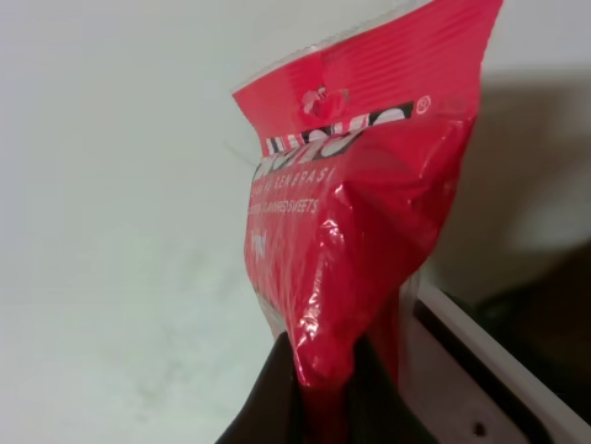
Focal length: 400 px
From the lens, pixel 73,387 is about 29.5 cm away.
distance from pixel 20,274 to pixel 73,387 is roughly 10.7 cm
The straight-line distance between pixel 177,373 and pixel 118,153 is 16.2 cm.
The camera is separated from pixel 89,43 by 16.4 cm.
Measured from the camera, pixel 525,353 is 20.1 cm away.
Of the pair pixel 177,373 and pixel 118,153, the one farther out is pixel 177,373.
